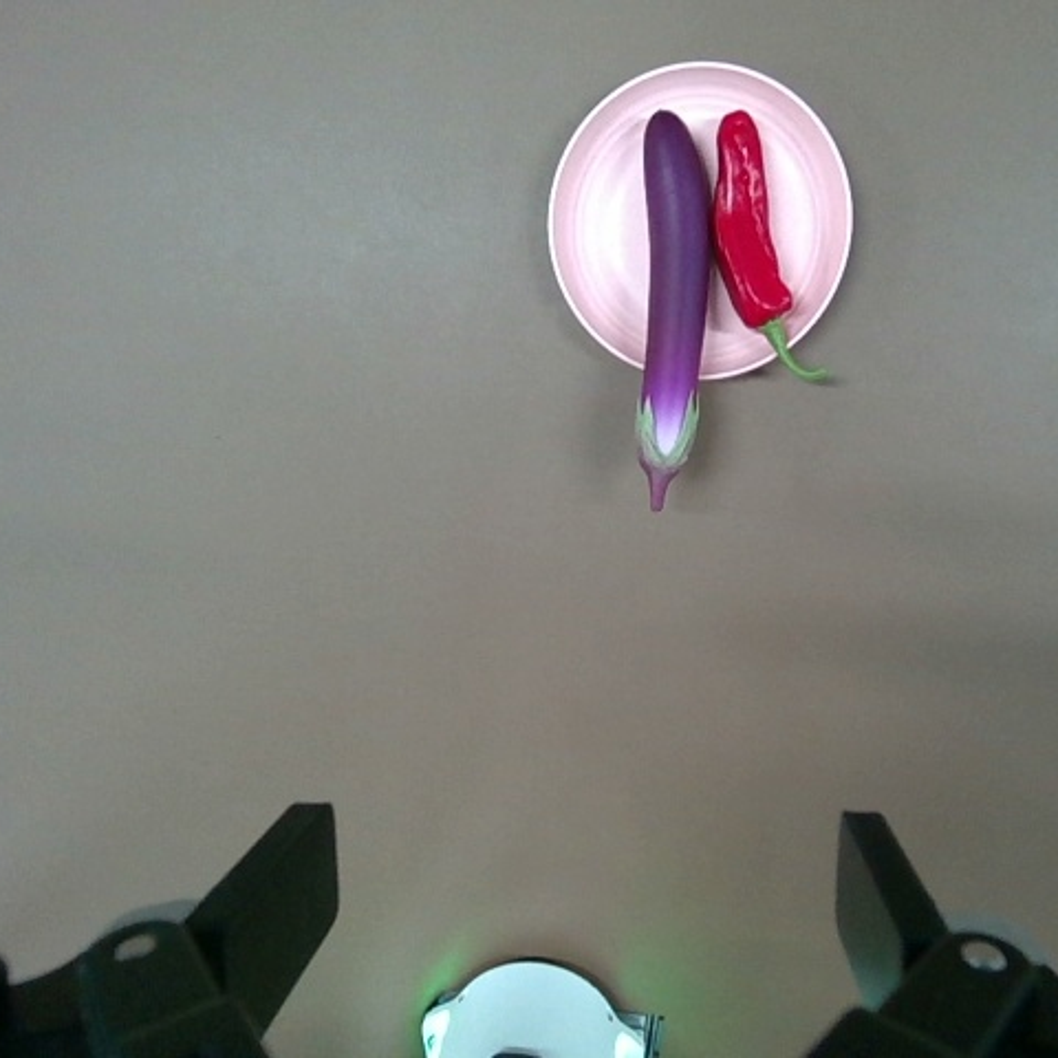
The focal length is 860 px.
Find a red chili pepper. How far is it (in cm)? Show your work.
Position in the image: (746, 247)
Opposite edges: (719, 129), (787, 366)
Size in pixels = √((787 − 719)² + (366 − 129)²) = 247 px
Real size ≈ 15.7 cm
Distance = focal length × real size ÷ size in pixels = 860 × 15.7 ÷ 247 = 54.7 cm
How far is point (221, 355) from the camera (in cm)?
61.6
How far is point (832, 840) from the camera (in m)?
0.673
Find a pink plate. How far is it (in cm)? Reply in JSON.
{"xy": [598, 236], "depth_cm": 57.9}
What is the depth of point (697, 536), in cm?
62.8
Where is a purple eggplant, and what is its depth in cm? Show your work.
Position in the image: (675, 181)
Opposite edges: (671, 479), (679, 120)
Size in pixels = √((679 − 671)² + (479 − 120)²) = 359 px
Real size ≈ 22.5 cm
Distance = focal length × real size ÷ size in pixels = 860 × 22.5 ÷ 359 = 53.9 cm
